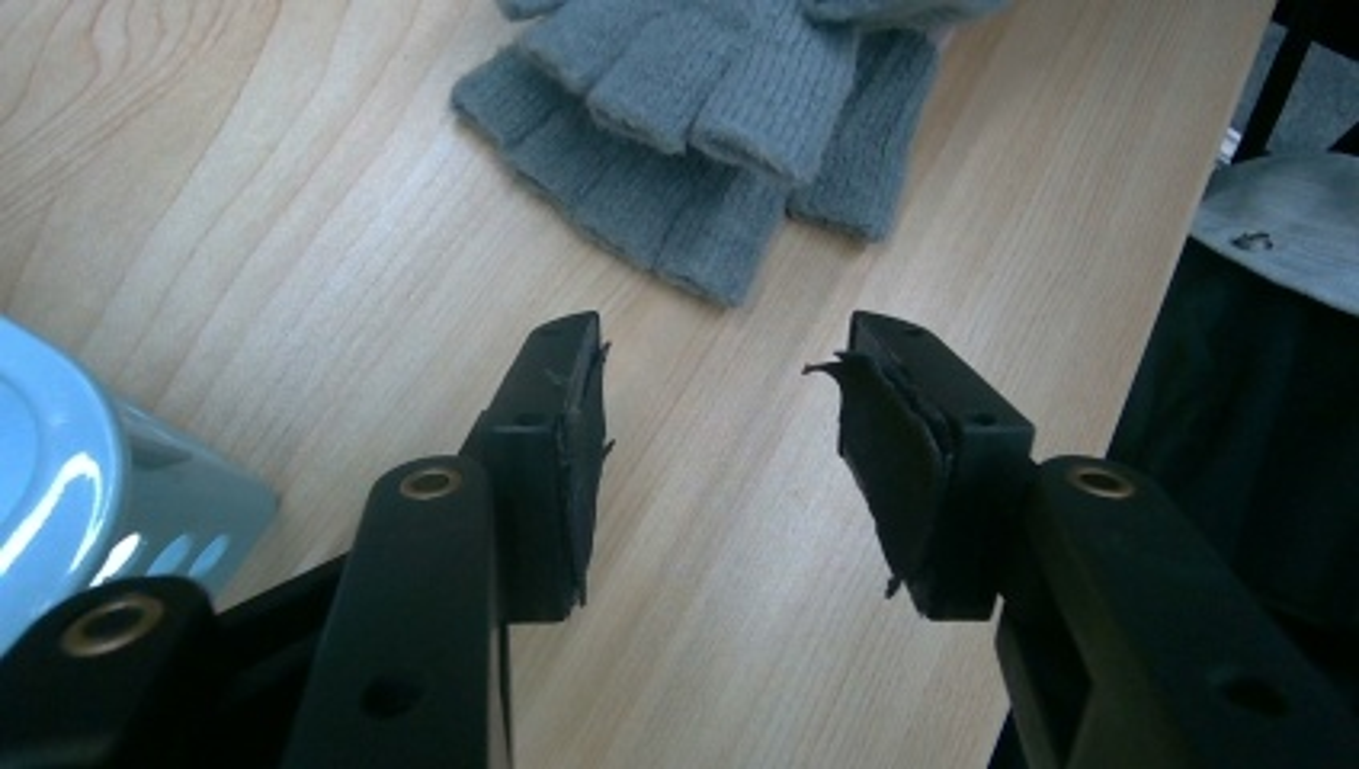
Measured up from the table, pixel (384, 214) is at 0 mm.
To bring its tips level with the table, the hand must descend 69 mm.
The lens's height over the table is 169 mm.
